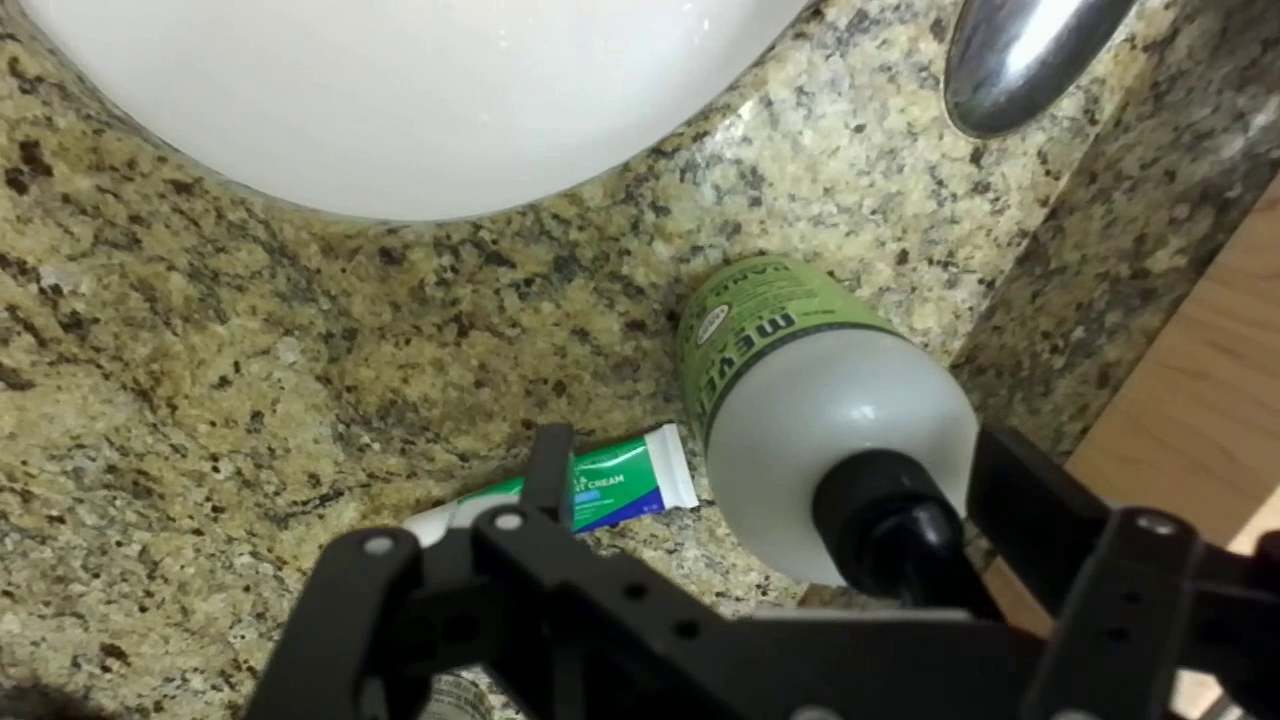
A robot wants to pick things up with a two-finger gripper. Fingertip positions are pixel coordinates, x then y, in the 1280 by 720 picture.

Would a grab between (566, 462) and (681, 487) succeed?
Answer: No

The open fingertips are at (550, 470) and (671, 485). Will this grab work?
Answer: No

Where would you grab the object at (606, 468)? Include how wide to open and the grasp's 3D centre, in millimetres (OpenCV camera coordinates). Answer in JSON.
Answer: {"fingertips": [[614, 421], [650, 520]], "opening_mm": 48, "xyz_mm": [-3, 44, 301]}

